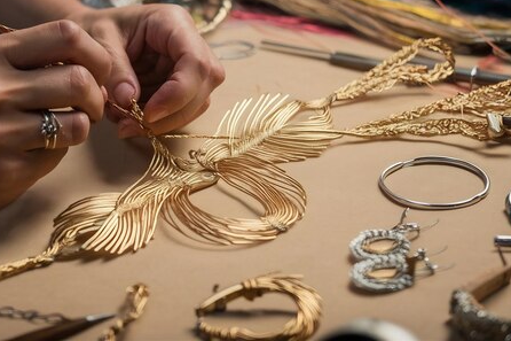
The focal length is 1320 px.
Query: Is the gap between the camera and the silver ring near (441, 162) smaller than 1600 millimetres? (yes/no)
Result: Yes.
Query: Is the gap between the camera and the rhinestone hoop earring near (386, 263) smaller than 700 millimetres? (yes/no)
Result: Yes.
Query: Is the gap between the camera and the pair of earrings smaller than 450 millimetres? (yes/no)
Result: No.
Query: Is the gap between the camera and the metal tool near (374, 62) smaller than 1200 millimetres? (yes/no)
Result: Yes.
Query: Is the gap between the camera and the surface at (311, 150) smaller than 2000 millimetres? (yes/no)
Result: Yes.
